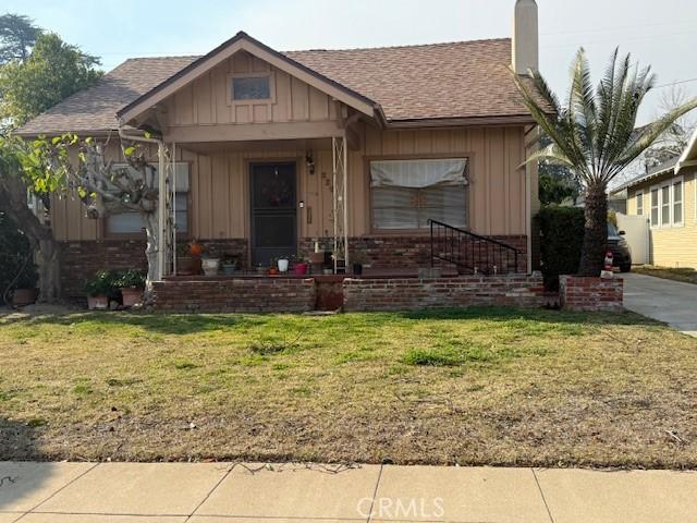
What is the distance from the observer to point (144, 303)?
1172 cm

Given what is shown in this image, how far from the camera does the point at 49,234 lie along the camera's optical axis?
12898 mm

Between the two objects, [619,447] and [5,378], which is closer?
[619,447]

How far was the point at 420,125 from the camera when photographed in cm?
1201

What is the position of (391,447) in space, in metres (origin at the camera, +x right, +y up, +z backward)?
(0.29, -1.25, -4.43)

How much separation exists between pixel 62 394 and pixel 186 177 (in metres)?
7.80

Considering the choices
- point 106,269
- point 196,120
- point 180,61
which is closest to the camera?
point 196,120

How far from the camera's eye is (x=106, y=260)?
13.4 meters

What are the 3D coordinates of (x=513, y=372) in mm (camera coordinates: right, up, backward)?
(1568, -1051, -6230)

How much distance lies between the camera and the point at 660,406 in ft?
16.8

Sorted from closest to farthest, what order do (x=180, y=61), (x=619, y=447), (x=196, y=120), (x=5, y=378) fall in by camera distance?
(x=619, y=447), (x=5, y=378), (x=196, y=120), (x=180, y=61)

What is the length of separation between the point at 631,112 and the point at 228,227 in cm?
752

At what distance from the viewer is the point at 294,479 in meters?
4.05

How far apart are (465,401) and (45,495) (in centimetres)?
311

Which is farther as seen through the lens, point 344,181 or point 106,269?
point 106,269

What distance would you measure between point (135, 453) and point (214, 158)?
932 centimetres

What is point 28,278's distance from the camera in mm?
13352

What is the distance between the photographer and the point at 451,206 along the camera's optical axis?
12.6 metres

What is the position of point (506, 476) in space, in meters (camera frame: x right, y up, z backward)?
(0.97, -1.31, -4.00)

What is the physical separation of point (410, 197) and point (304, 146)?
7.36 ft

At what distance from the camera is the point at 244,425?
4.91 metres

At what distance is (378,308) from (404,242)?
2.24m

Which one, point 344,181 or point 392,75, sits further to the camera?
point 392,75
